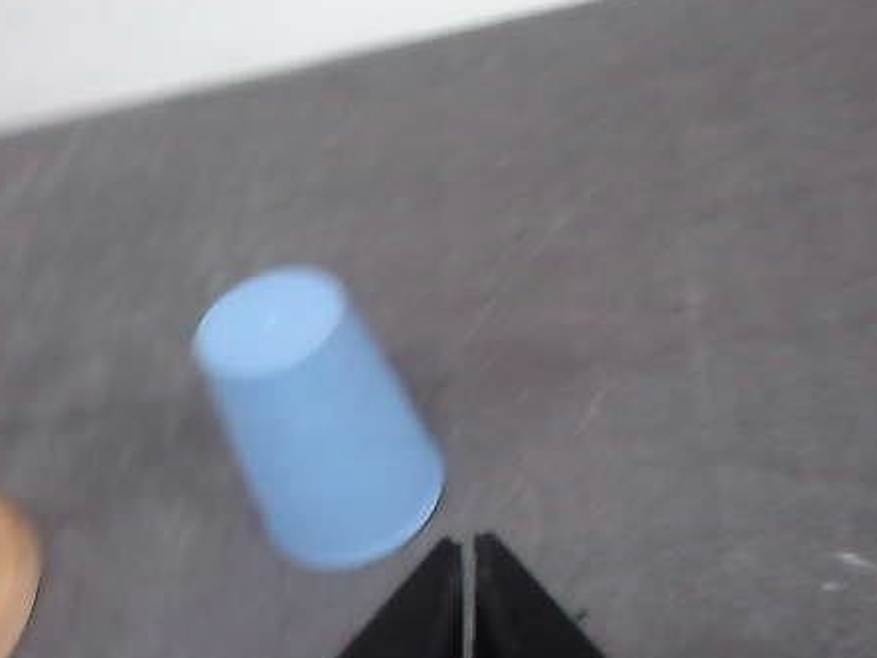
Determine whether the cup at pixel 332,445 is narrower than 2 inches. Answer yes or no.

no

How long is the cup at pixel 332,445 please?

5.0 inches

